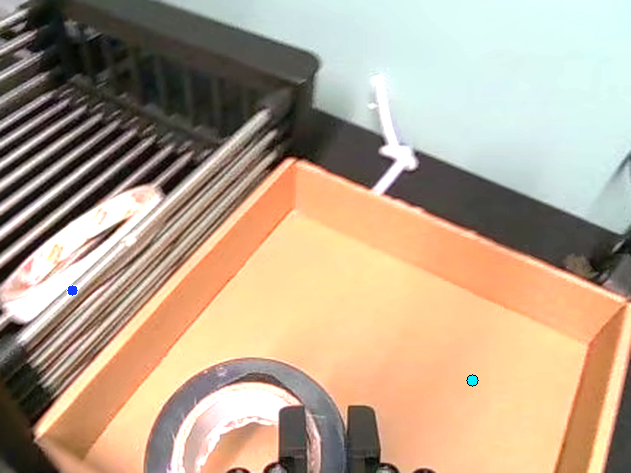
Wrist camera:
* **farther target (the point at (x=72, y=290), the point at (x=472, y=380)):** The point at (x=472, y=380)
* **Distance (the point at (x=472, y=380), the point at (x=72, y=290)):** 19.5 centimetres
